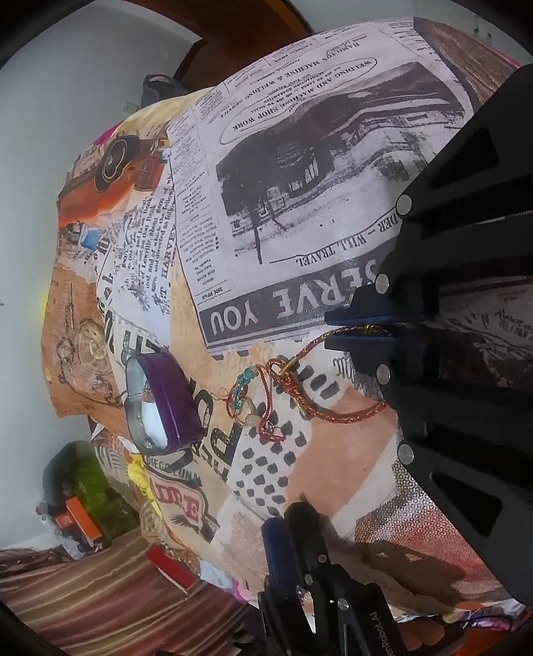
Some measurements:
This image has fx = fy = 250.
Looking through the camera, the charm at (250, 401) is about 16 centimetres away.
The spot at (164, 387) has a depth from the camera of 20 centimetres.
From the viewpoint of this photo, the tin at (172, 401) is 19 centimetres away.
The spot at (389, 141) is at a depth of 8 centimetres.
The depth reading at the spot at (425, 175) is 5 centimetres.
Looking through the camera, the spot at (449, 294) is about 8 centimetres away.
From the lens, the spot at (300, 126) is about 12 centimetres away.
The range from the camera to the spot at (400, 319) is 8 centimetres.
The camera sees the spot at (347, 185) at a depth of 10 centimetres.
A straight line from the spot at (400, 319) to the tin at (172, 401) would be 18 centimetres long.
